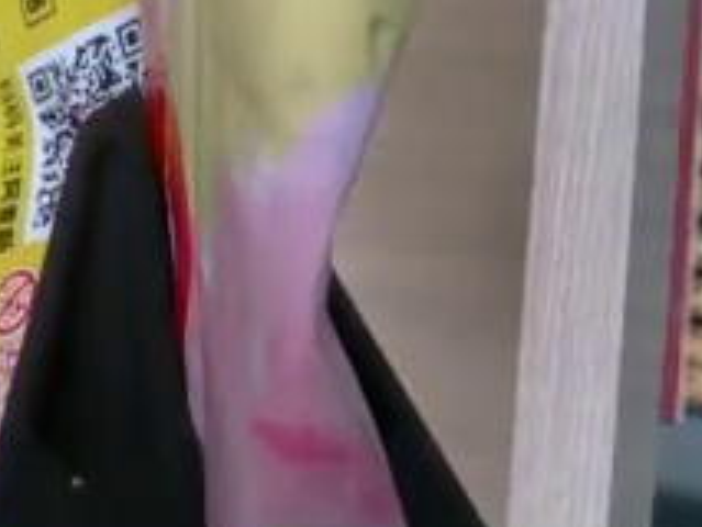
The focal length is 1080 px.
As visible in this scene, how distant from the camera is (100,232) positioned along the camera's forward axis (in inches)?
3.62

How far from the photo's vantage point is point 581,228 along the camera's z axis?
1.059ft

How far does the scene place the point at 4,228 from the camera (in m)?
0.12

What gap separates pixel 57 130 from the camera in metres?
0.11

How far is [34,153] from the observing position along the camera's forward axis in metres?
0.12
